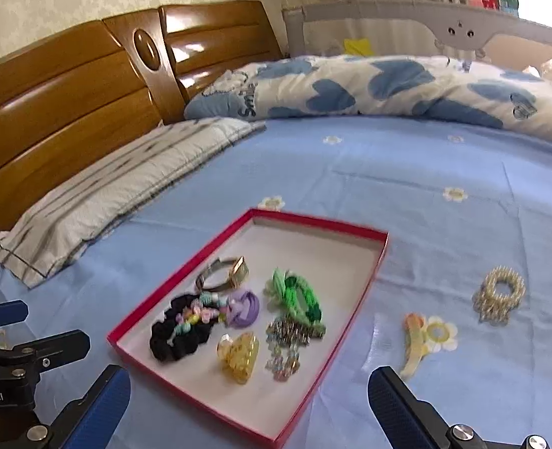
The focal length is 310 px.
Q: Give the depth of the comb seen at (413, 343) relative to the camera. Give it in cm.
A: The comb seen at (413, 343) sits about 24.9cm away.
Q: In this picture, how far from the camera is point (398, 85) (cm)?
A: 81.0cm, roughly.
Q: Does the gap between the lens and the wooden headboard seen at (49, 118) exceed 40cm?
A: yep
Q: Tell me the distance from the viewpoint to point (58, 217). Give it in cm.
A: Depth: 51.8cm.
Q: So how far away from us is the pearl scrunchie seen at (498, 296) in this picture (cm)?
A: It's roughly 27.4cm from the lens.
Q: Tell me the distance from the viewpoint to point (276, 314). Give it in cm.
A: About 31.4cm.
Q: Give me the depth of point (236, 83). Give it in cm.
A: About 102.3cm.
Q: Give me the depth of point (334, 383). Give it in cm.
A: About 23.4cm.
